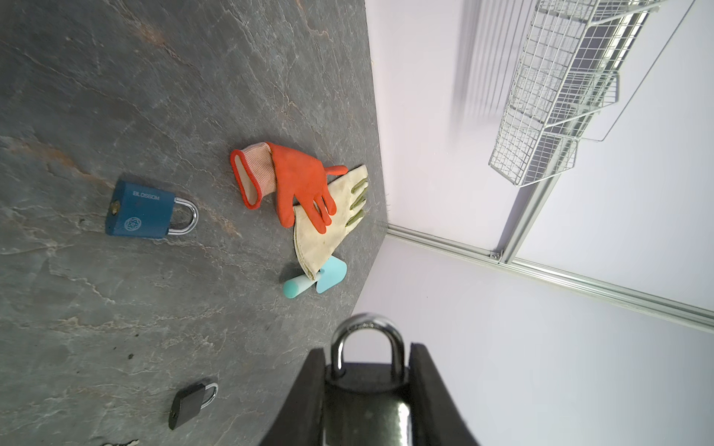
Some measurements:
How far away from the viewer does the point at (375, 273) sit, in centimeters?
83.3 cm
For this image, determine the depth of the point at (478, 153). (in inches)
23.5 in
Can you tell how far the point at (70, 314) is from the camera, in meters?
0.176 m
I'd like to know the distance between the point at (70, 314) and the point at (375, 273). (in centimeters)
71.1 cm
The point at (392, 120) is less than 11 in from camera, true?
no
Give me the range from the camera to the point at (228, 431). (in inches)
13.9 in
